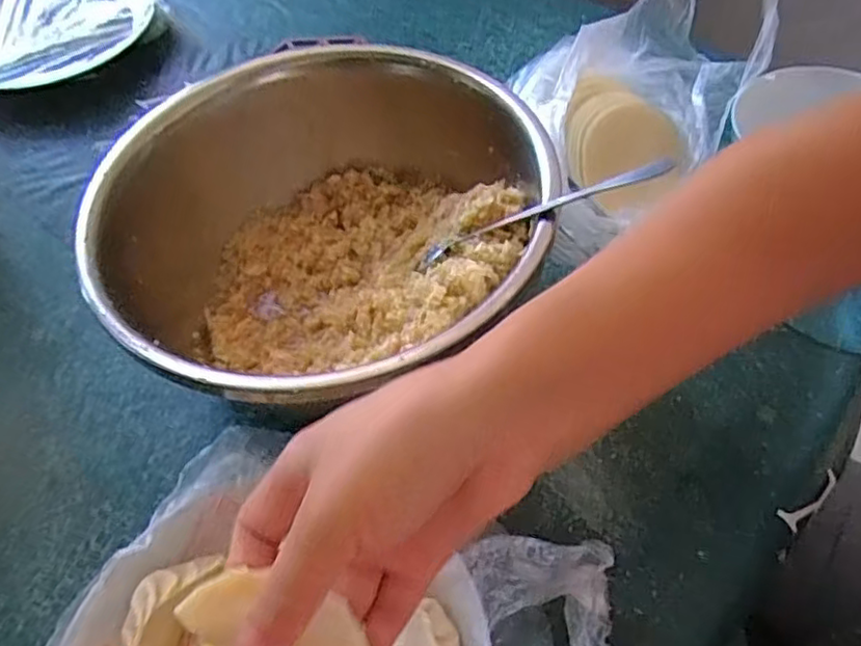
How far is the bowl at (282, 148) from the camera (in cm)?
41.3
